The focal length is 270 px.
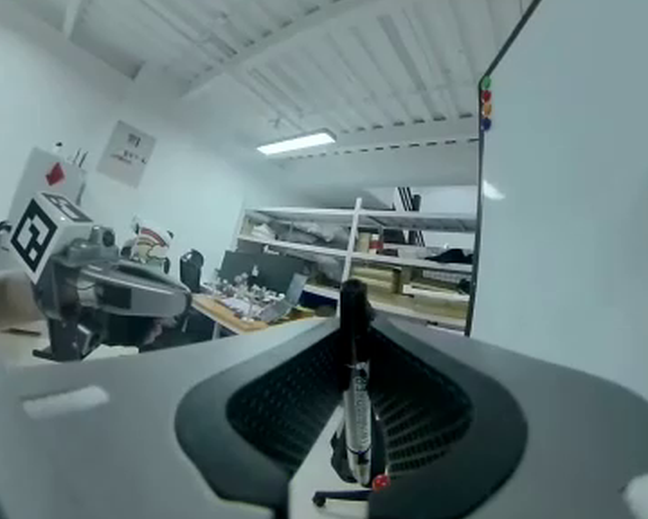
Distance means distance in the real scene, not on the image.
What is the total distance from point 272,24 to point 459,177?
232.0cm

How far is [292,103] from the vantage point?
256.8cm

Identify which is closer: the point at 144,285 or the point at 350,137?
the point at 144,285

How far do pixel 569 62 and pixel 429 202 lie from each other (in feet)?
16.045

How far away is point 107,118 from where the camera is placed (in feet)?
6.984

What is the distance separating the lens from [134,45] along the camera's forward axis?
196.0 cm

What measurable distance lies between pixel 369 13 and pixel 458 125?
1.480 metres

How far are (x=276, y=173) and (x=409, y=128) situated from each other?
7.230ft

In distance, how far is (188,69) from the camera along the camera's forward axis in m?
2.276

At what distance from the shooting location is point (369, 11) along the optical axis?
110.0cm

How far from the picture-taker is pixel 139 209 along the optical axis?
101.73 inches

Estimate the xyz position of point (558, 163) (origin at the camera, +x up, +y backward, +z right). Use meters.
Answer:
(0.103, -0.248, 0.286)

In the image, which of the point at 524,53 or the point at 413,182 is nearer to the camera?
the point at 524,53

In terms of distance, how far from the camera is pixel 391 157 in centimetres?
305.3

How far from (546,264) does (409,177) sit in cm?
288.6

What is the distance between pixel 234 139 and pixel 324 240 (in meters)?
2.154

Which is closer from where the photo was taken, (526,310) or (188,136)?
(526,310)

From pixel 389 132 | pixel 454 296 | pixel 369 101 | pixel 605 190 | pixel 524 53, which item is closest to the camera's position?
pixel 605 190

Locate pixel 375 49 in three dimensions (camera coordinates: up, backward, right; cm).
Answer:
(150.8, -157.7, 34.9)

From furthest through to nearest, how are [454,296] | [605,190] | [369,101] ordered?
[369,101] → [454,296] → [605,190]

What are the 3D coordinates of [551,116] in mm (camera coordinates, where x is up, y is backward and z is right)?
(172, -250, 298)

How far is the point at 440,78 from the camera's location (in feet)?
5.531

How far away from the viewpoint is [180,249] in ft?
9.993
